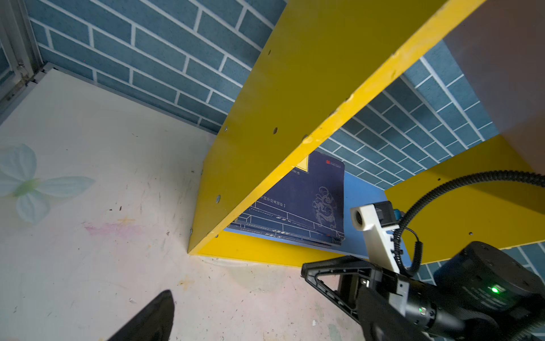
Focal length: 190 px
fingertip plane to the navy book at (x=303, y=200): 18 cm.
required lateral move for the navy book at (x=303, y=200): Right.
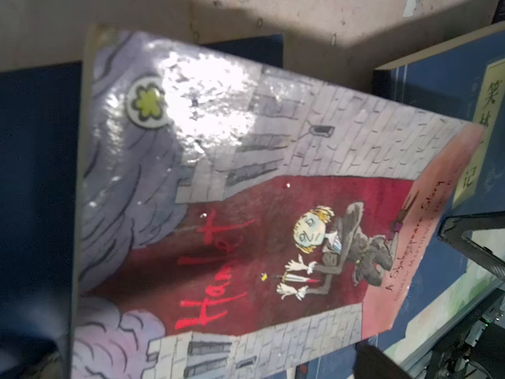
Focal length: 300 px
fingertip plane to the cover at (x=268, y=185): 3 cm.
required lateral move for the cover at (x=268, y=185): Right.
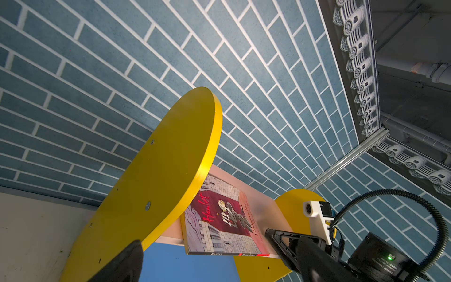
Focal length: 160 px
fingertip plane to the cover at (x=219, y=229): 10 cm.
